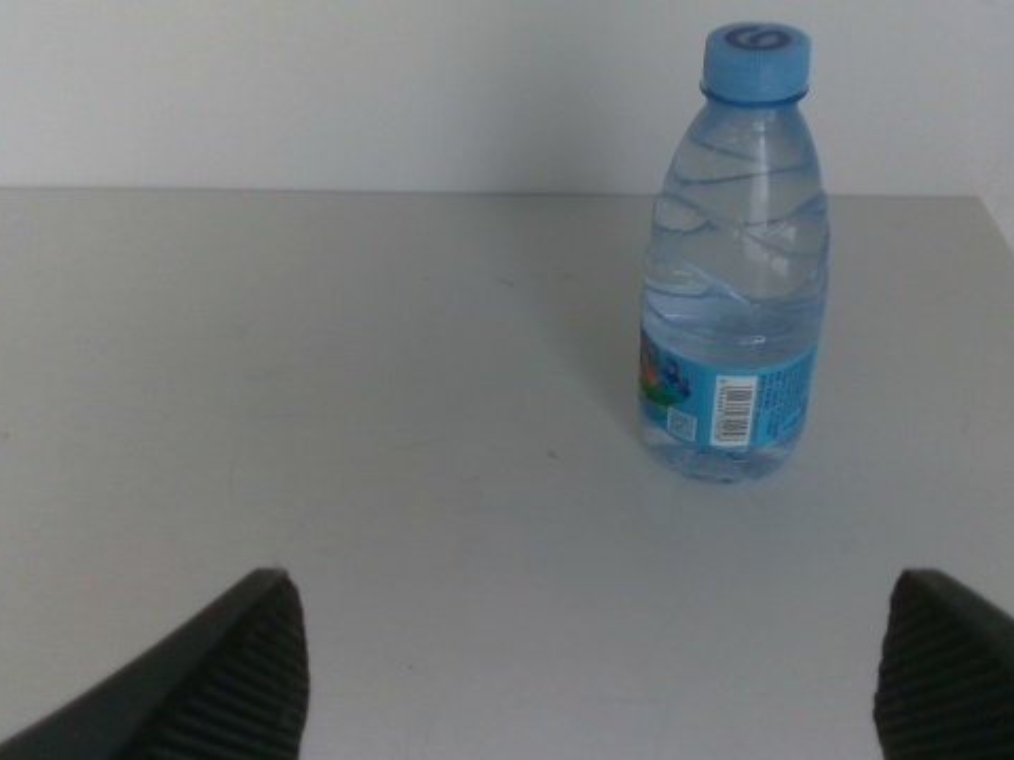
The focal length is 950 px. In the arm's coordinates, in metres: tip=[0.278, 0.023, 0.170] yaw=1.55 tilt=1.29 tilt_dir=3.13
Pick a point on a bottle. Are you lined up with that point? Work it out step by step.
Bottle: at (738, 252)
Spot straight below the gripper: below the image
Gap right in the image ~ 0.052 m
Gap up in the image ~ 0.190 m
Image right, in the arm's axes = (cos(yaw), sin(yaw)) = (cos(1.55), sin(1.55)) = (0.021, 1.000)
Image up, in the arm's axes = (-sin(yaw), cos(yaw)) = (-1.000, 0.021)
Move = gap right * image right + gap up * image up = 0.052 * (0.021, 1.000) + 0.190 * (-1.000, 0.021) = (-0.189, 0.056) m
Target = tip + move = (0.278, 0.023) + (-0.189, 0.056) = (0.089, 0.079) m
Distance to move = sqrt((-0.189)**2 + 0.056**2) = 0.197 m
Lined up (within 0.02 m)? 0.197 >= 0.02, so no
